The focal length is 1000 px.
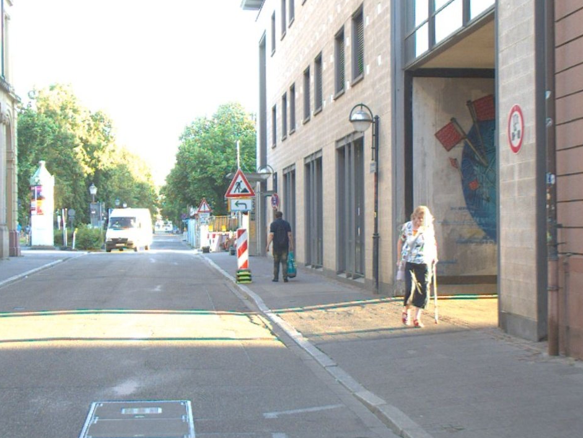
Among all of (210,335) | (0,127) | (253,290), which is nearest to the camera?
(210,335)

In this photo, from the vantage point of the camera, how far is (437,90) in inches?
769

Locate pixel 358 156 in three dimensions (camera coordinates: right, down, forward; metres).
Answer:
(1.63, -1.45, 24.43)

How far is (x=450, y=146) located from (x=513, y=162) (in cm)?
681

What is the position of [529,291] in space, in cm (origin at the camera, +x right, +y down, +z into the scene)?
(289, 84, 1225)

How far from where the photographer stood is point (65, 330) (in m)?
15.0

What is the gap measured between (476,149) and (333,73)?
7783mm

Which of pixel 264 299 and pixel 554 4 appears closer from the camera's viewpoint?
pixel 554 4

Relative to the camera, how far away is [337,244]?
25978 mm

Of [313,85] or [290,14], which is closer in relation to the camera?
[313,85]

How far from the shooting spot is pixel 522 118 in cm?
1242

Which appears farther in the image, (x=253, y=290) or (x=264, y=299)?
(x=253, y=290)

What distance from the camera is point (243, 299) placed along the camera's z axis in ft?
71.6

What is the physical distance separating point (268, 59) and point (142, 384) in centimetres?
3444

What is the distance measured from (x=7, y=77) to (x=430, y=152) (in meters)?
30.7

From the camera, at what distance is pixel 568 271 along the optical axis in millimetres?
10927

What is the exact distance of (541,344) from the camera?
11625mm

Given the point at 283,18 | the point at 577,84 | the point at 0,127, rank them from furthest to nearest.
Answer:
1. the point at 0,127
2. the point at 283,18
3. the point at 577,84

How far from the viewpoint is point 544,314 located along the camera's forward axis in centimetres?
1184

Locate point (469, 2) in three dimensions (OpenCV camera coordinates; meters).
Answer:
(2.71, -3.16, 15.38)

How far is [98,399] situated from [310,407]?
1.92m

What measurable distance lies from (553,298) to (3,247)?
34188 millimetres

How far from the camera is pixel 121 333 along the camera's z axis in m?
14.4
